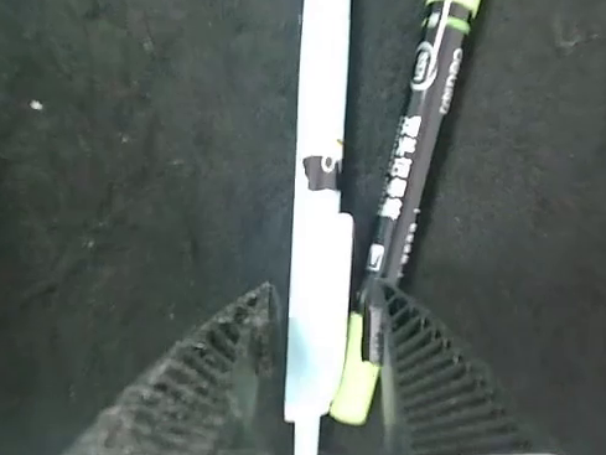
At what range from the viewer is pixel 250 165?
0.14 m

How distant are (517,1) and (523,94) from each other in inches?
0.89

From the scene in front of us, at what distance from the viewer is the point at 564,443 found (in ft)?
0.46

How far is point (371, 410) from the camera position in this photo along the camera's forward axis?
0.471 ft

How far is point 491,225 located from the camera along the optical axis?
140mm

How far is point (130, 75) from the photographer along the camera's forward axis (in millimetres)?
144

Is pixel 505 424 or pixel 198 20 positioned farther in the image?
pixel 198 20

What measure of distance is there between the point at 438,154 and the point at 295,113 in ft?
0.12

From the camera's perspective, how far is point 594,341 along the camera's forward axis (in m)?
0.14

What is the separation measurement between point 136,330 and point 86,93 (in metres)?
0.06

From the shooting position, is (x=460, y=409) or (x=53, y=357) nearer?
(x=460, y=409)

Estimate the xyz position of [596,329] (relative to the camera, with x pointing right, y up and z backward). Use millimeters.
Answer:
(74, -26, -139)

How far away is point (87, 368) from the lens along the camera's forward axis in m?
0.15

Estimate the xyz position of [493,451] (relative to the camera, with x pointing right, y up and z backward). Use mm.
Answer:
(28, -33, -82)

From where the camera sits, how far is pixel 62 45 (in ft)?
0.48

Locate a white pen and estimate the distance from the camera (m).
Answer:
(316, 177), 0.134 m

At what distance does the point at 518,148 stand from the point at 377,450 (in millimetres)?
85
